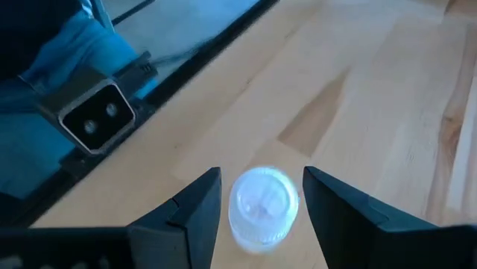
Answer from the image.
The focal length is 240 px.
The distance separating the white cap near (x=264, y=195) from the fingertips is 9 mm.
